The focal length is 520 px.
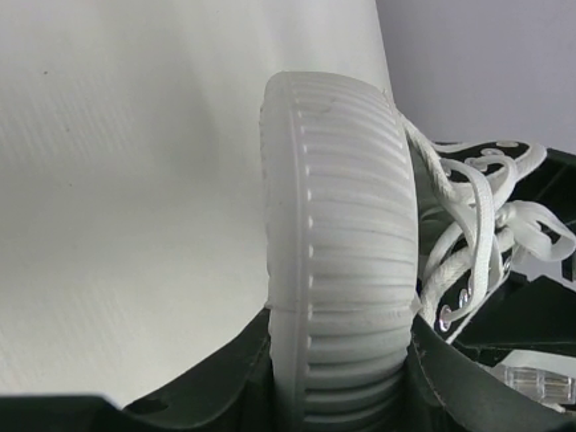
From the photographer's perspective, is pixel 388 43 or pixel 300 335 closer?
pixel 300 335

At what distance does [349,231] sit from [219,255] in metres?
0.236

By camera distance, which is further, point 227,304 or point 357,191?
point 227,304

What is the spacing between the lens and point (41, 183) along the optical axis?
8.73 inches

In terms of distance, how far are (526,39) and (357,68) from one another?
233 millimetres

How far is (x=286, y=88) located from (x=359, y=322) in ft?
0.167

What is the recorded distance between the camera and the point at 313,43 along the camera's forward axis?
46.2 centimetres

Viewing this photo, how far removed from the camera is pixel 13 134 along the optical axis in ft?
0.700

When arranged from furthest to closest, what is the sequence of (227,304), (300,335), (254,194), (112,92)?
(254,194) > (227,304) > (112,92) > (300,335)

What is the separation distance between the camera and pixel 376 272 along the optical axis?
9.5 cm

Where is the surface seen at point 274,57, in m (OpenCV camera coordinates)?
(-0.010, -0.119, 0.400)

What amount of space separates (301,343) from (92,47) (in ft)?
0.685

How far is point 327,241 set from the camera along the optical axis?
0.303 ft

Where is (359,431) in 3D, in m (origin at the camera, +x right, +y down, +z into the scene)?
(0.014, 0.042, 0.098)

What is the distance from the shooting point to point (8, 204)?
20.8 cm

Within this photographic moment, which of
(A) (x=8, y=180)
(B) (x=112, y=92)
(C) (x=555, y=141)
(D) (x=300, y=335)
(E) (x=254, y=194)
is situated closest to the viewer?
(D) (x=300, y=335)

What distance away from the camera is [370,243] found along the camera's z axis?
9.5 centimetres

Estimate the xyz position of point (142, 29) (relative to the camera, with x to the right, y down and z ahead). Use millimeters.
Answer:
(-74, -96, 279)

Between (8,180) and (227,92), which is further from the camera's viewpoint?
(227,92)

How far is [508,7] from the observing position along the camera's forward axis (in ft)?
2.005

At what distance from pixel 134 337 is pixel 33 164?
0.305 feet

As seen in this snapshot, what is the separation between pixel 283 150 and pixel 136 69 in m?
0.200

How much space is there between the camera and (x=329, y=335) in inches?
3.65
